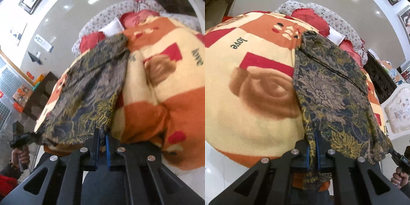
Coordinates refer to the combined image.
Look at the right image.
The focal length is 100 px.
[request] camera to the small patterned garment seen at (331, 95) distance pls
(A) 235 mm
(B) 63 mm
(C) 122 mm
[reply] A
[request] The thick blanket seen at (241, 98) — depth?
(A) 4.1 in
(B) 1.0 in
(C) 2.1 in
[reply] A
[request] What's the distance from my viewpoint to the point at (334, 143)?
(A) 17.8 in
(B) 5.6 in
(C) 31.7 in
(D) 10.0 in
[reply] B
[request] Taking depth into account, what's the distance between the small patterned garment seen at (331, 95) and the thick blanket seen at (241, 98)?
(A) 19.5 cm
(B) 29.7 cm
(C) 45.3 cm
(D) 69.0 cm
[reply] A
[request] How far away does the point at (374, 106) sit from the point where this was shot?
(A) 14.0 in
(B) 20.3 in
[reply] B
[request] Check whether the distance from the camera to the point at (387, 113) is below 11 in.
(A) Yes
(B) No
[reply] B
